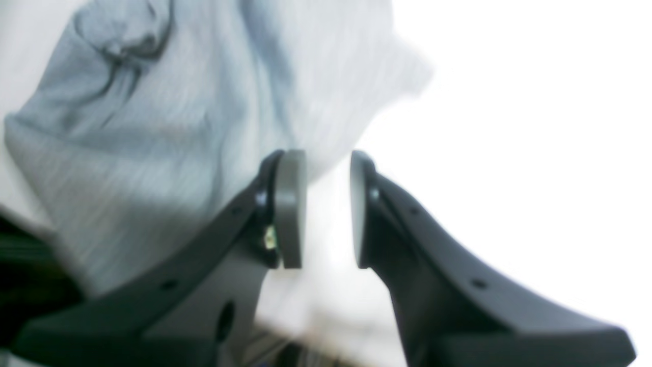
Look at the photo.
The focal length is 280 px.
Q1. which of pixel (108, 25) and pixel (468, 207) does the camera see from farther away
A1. pixel (108, 25)

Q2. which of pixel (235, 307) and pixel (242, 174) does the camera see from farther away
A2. pixel (242, 174)

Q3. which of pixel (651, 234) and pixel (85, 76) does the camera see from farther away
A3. pixel (85, 76)

